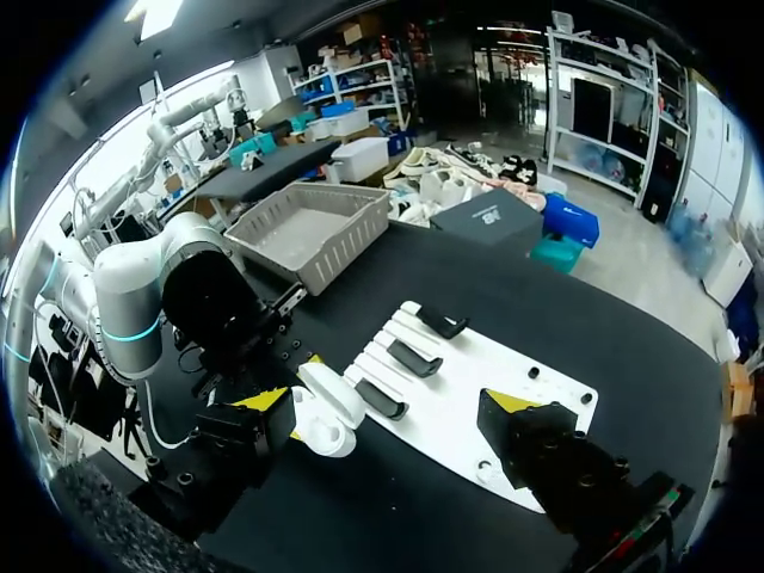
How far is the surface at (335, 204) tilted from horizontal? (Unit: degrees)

Roughly 83 degrees

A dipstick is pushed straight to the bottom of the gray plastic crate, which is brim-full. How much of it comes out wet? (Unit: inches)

Roughly 3.1 in

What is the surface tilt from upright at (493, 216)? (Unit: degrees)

Roughly 84 degrees

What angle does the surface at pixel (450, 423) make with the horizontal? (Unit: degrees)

Roughly 1 degree

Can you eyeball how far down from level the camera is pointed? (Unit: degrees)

Roughly 46 degrees

